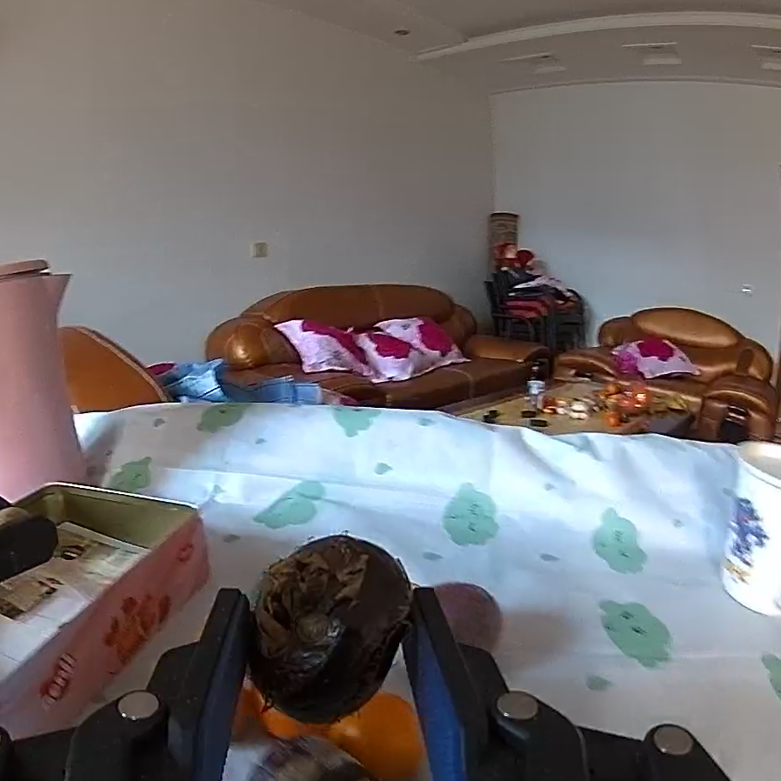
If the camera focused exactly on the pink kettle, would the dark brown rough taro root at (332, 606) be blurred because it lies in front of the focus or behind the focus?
in front of the focus
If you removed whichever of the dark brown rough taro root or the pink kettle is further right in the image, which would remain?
the pink kettle
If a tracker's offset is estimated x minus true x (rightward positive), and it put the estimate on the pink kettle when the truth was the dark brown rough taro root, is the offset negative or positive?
negative
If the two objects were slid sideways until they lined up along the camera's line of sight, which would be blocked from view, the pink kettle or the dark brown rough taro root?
the pink kettle
